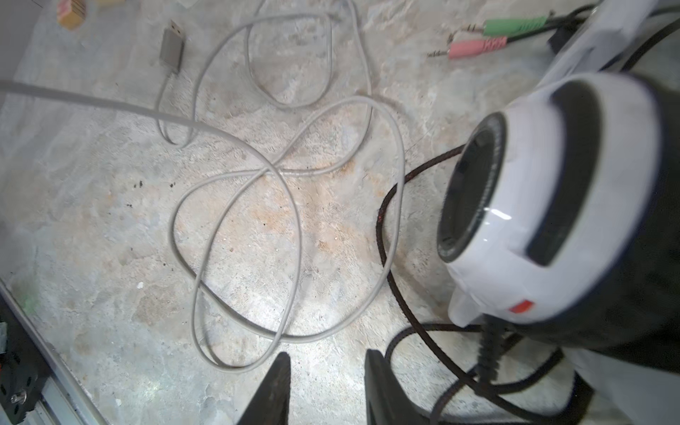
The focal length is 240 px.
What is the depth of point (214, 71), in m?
0.25
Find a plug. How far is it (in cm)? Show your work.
Location: (173, 37)
Edges: (168, 68), (176, 24)
Apparent size = √((176 − 168)² + (68 − 24)²) = 45 px
Physical size ≈ 4.8 cm
Distance = focal length × physical size ÷ apparent size = 240 × 4.8 ÷ 45 = 25.6 cm
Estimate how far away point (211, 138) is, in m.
0.24
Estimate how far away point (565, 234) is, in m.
0.07
